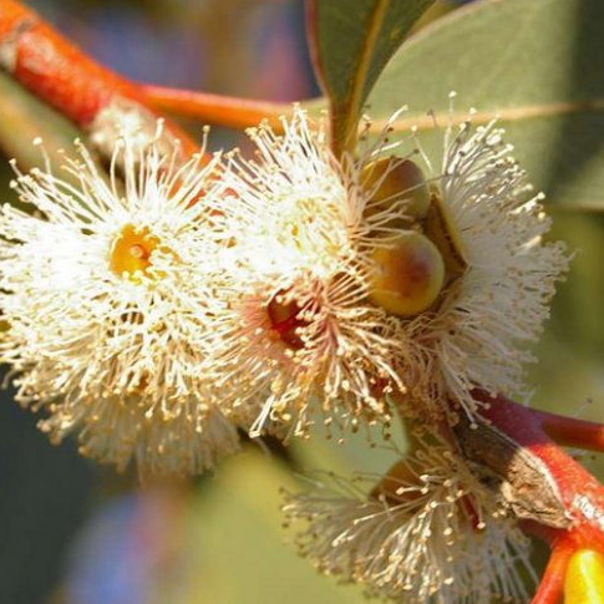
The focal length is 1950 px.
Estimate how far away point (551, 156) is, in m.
0.168
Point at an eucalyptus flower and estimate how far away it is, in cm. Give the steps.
Pixel: (112, 305)
Opposite edges: (80, 146), (145, 472)
Span in pixels = √((145 − 80)² + (472 − 146)²) = 332 px
Actual span ≈ 2.6 cm
Depth = focal length × actual span / span in pixels = 1950 × 2.6 / 332 = 15.3 cm
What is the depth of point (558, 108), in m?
0.170
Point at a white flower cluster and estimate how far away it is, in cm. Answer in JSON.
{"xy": [283, 319], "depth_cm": 14.2}
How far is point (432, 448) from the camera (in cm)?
14.0
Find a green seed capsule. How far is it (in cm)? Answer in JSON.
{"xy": [407, 274], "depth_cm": 13.3}
